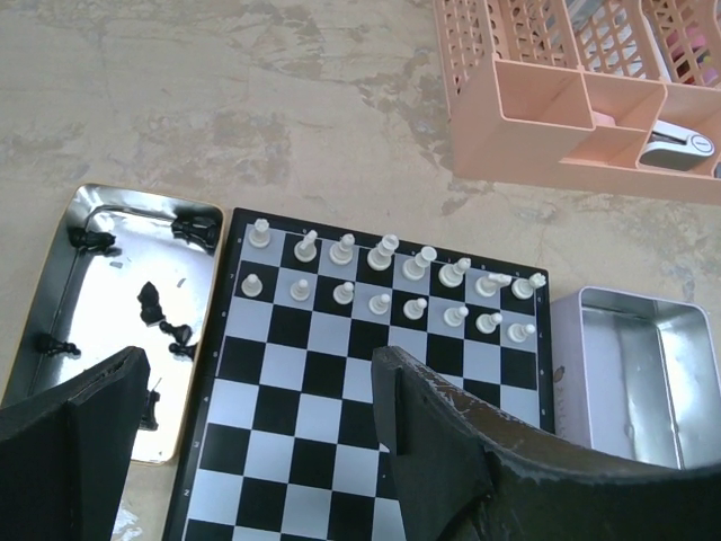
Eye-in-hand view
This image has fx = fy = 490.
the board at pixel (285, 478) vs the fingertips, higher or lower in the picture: lower
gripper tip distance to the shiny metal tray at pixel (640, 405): 16.2 inches
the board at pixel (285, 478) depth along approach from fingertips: 1.6 inches
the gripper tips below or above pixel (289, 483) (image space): above
